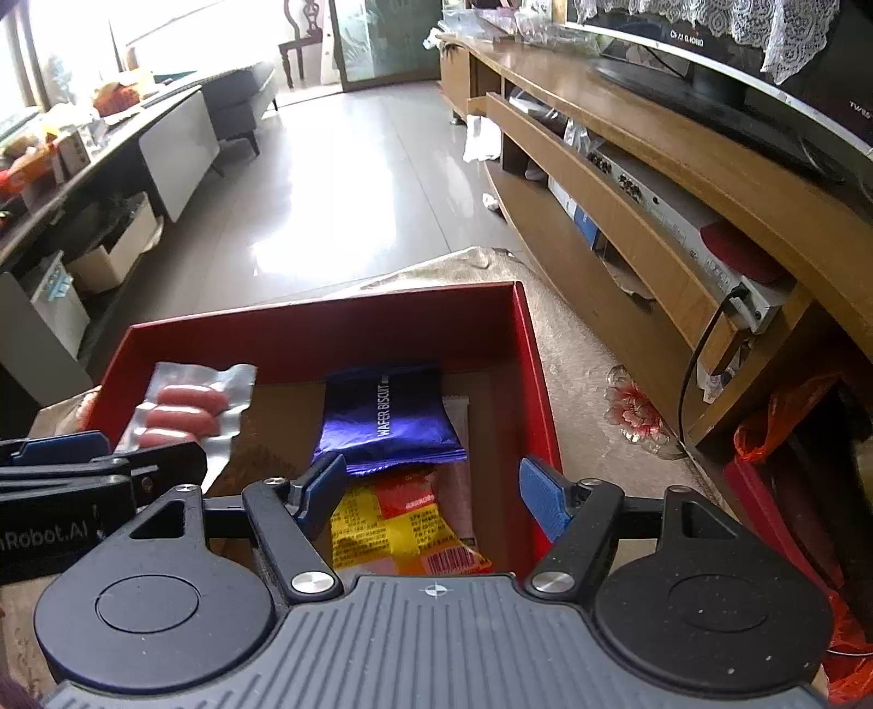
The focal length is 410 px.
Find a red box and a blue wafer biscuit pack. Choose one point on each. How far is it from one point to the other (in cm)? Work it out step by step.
Red box: at (465, 328), depth: about 24.3 cm
Blue wafer biscuit pack: at (386, 417), depth: about 21.0 cm
Offset in the image plane: about 6.5 cm
Depth offset = 24.3 - 21.0 = 3.3 cm
Total distance = sqrt(offset in the image plane^2 + depth offset^2) = sqrt(6.5^2 + 3.3^2) = 7.3 cm
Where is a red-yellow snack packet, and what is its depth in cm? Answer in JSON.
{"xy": [386, 525], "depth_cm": 17.2}
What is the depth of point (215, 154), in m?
1.15
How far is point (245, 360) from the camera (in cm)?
25.4
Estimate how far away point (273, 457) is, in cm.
23.8
